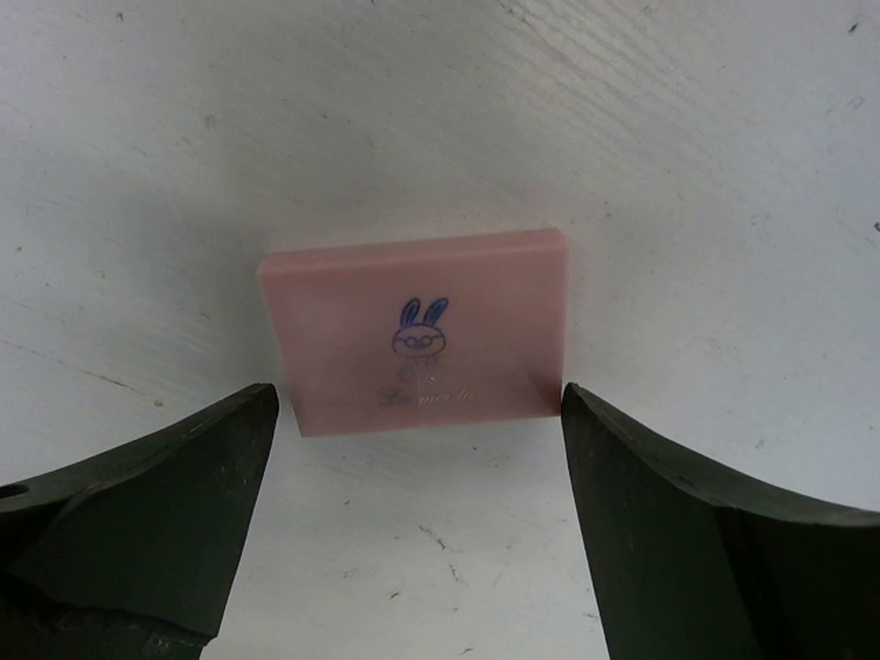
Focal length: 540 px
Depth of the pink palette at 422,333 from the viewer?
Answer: 13.7 cm
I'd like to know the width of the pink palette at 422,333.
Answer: 7.2 cm
